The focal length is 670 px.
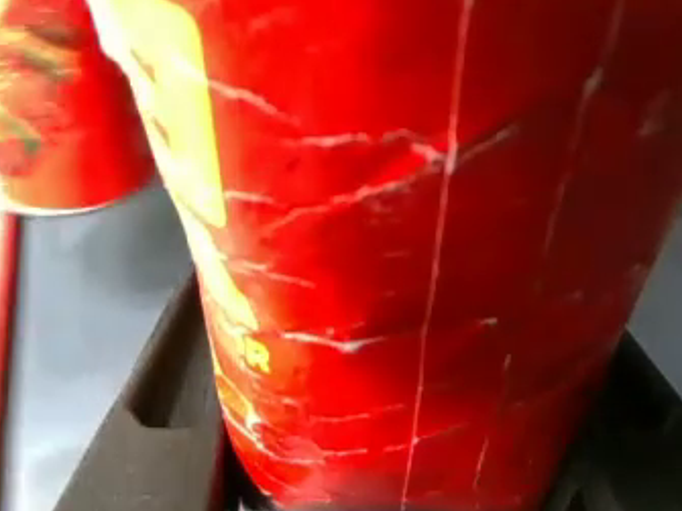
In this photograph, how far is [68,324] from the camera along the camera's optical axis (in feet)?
0.92

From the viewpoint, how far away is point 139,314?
0.28m

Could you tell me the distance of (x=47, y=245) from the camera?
315 mm

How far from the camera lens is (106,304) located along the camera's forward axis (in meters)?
0.29

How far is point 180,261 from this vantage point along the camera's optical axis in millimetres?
306

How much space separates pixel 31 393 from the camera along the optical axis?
0.844 feet

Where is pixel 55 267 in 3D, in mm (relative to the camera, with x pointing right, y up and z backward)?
(-131, -5, -305)

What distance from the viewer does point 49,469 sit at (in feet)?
0.78

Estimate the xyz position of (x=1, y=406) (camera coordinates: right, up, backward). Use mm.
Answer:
(-131, -58, -254)

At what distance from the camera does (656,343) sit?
28.5cm

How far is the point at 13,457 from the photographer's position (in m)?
0.24
